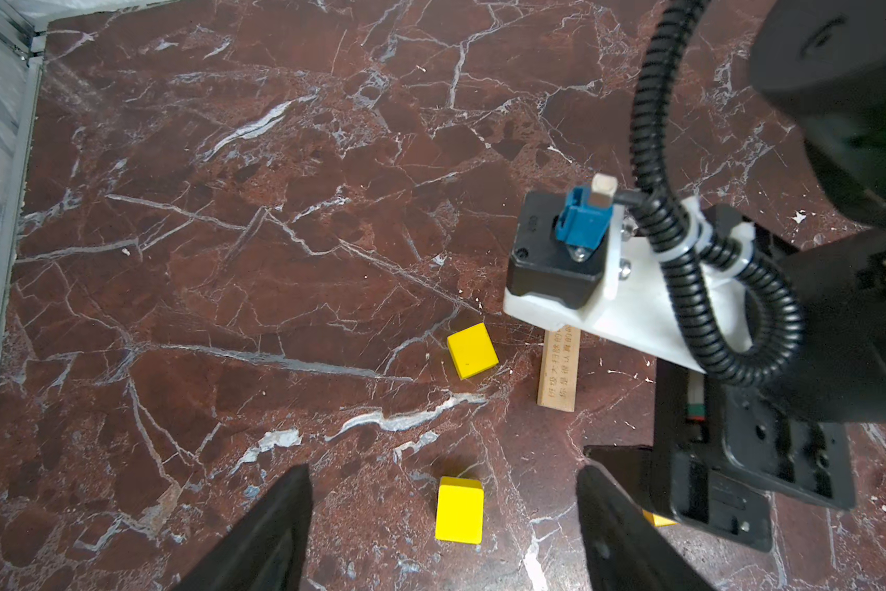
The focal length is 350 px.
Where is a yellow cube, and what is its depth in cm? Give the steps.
Pixel: (462, 494)
Endpoints: (437, 508), (483, 512)
Apparent size = sqrt((483 - 437)^2 + (512 - 508)^2) = 46 px
Real size ≈ 3.0 cm
Distance from the camera = focal length * real size / apparent size = 350 * 3.0 / 46 = 22.8 cm
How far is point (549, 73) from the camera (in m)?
0.369
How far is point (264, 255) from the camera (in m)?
0.314
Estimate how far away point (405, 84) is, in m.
0.366
